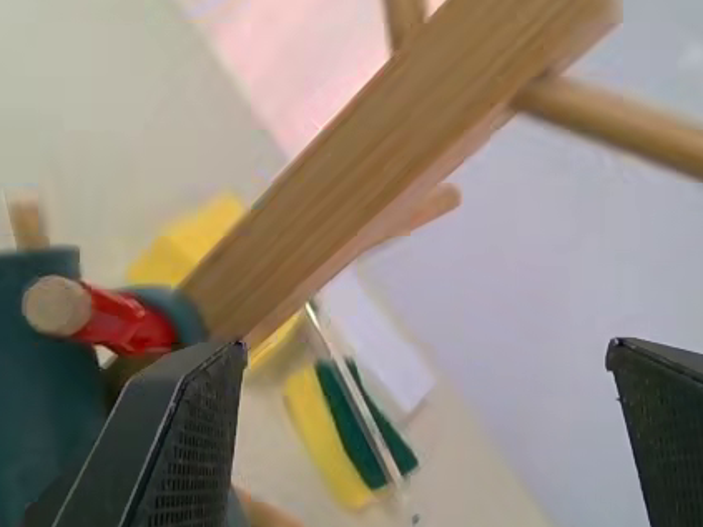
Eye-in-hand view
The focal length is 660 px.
Distance, the spot at (647, 496) to the spot at (394, 507)?
(A) 830 mm
(B) 388 mm
(B) 388 mm
How far does the spot at (331, 180) lie from the point of view of this shot?
(A) 105 mm
(B) 210 mm
(C) 148 mm
(C) 148 mm
I want to know how far the spot at (321, 368) is from the camera.
(A) 765 mm
(B) 464 mm
(B) 464 mm
How far into the scene is the spot at (419, 173), counting from the camera?
(A) 56 mm
(B) 144 mm
(C) 90 mm
(D) 35 mm
(B) 144 mm
Distance to the spot at (647, 496) exceeds distance to the spot at (152, 477) by how much?
(A) 25 mm
(B) 14 mm
(A) 25 mm
Of the spot at (394, 507) and the spot at (644, 466), which lies nearer to the camera?
(A) the spot at (394, 507)
(B) the spot at (644, 466)
(B) the spot at (644, 466)
what's the real distance the spot at (331, 180) to the spot at (152, 477)
(A) 187 mm
(B) 95 mm
(B) 95 mm
